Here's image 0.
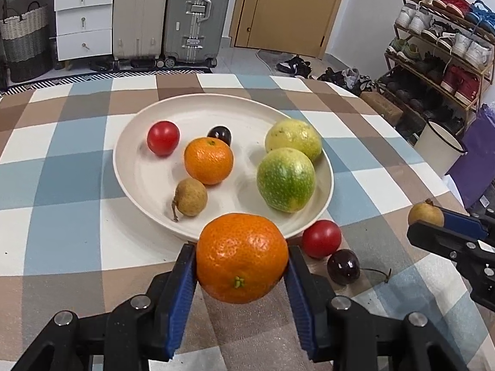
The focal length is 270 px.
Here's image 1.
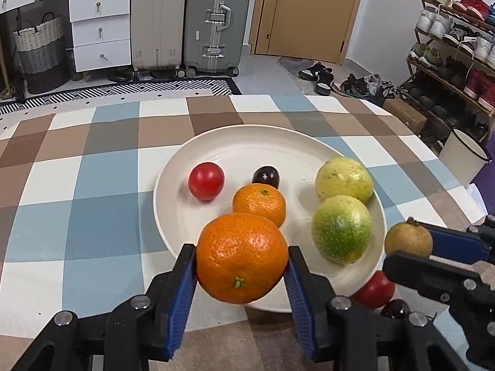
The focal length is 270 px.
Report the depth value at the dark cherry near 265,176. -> I'd estimate 0.228 meters.
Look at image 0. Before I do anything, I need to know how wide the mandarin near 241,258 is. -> About 0.039 meters, judging by the image.
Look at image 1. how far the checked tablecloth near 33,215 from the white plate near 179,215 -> That's roughly 0.147 meters.
